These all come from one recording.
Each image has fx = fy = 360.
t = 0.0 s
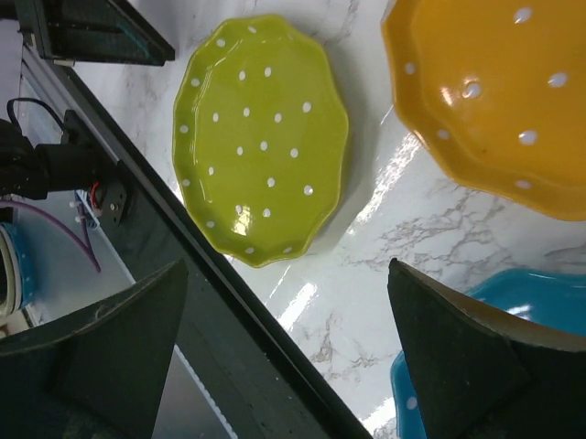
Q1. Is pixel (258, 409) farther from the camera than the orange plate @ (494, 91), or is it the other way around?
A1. Pixel (258, 409).

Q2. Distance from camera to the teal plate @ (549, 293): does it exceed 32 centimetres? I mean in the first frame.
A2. No.

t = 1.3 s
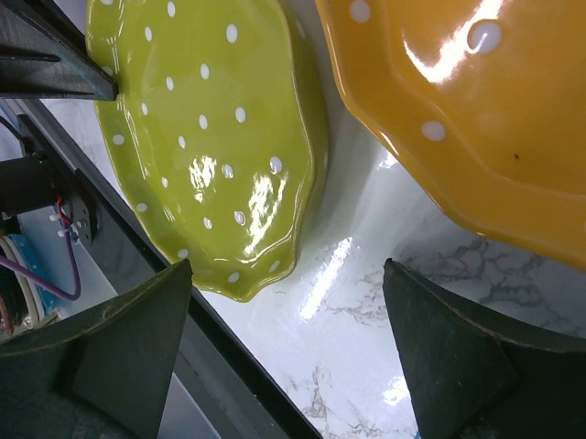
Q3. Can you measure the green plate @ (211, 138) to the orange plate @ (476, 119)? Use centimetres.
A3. 13.3 centimetres.

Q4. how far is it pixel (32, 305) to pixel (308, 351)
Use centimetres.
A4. 74.9 centimetres.

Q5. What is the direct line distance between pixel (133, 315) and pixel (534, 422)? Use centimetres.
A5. 9.2 centimetres.

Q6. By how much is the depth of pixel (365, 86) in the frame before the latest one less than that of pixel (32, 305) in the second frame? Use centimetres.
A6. 48.6 centimetres.

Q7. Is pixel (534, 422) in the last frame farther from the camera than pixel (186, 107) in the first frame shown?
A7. No.

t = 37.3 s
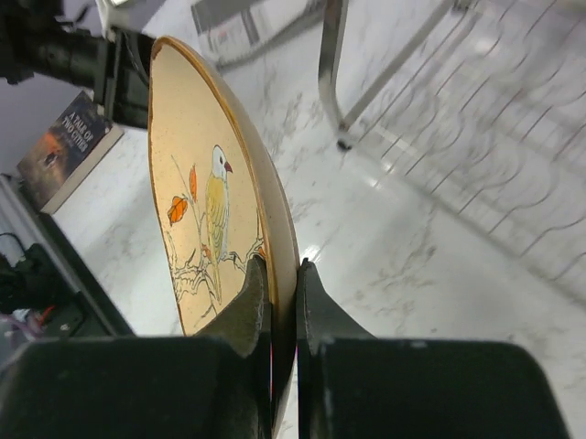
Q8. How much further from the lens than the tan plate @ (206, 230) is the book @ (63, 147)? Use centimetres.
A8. 47.8 centimetres.

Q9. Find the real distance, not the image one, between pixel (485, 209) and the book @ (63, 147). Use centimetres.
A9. 73.4 centimetres.

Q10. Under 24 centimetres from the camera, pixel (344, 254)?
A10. No.

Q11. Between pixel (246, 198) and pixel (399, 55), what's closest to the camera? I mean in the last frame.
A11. Pixel (246, 198).

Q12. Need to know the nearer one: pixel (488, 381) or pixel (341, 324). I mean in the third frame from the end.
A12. Pixel (488, 381).

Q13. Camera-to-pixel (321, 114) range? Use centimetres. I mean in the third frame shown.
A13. 54.5 centimetres.

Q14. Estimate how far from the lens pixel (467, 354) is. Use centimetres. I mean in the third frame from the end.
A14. 8.4 centimetres.

